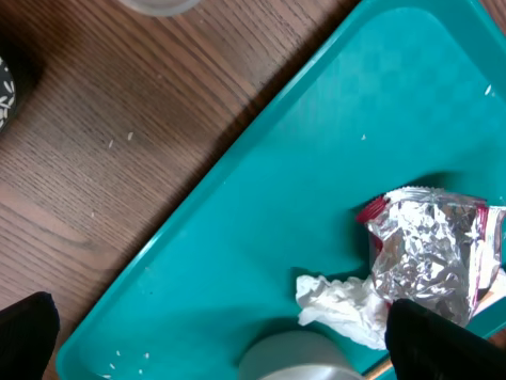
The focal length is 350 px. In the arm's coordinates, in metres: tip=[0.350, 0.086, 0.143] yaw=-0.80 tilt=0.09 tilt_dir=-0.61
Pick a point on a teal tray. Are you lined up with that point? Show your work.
Teal tray: pixel (386, 119)
Spot straight below the gripper: (203, 143)
Error right in the image: about 0.121 m
Error up in the image: about 0.016 m
Image right, in the arm's axes = (cos(yaw), sin(yaw)) = (cos(-0.80), sin(-0.80)) = (0.697, -0.717)
Image up, in the arm's axes = (-sin(yaw), cos(yaw)) = (0.717, 0.697)
Move = error right * image right + error up * image up = 0.121 * (0.697, -0.717) + 0.016 * (0.717, 0.697) = (0.096, -0.076) m
Goal = tip + move = (0.350, 0.086) + (0.096, -0.076) = (0.446, 0.010) m
Distance to move = sqrt(0.096^2 + (-0.076)^2) = 0.122 m
Lined up (within 0.02 m)? 0.122 >= 0.02, so no
